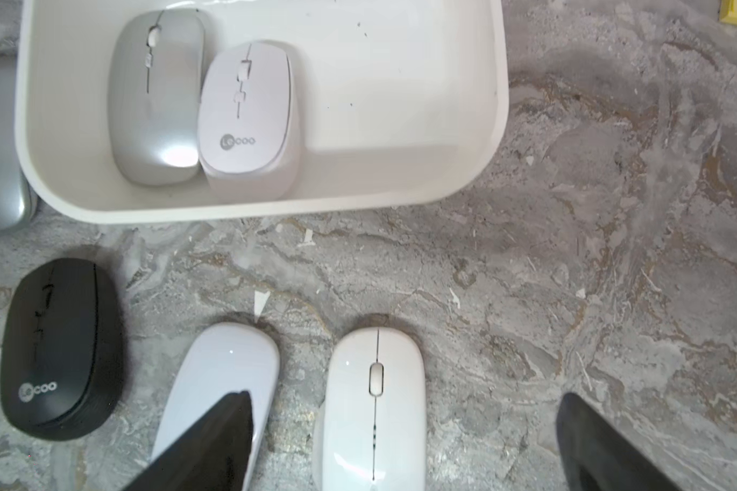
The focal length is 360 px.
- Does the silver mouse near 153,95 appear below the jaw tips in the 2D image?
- No.
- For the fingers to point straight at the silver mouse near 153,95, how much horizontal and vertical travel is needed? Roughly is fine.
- That's 16cm left and 4cm up.
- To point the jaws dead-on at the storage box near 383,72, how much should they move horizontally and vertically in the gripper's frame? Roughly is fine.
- Jog 2cm left and 5cm up.
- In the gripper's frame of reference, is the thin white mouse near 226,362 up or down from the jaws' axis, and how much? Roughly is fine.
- Shift 8cm down.
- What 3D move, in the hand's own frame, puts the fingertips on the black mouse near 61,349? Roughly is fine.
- It's 19cm left, 7cm down and 8cm forward in the gripper's frame.
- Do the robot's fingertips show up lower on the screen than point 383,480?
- No.
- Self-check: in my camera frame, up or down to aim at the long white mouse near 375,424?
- Nudge it down.
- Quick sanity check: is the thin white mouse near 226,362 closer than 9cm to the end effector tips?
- No
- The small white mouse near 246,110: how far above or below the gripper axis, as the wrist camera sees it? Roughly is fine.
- Approximately 4cm up.
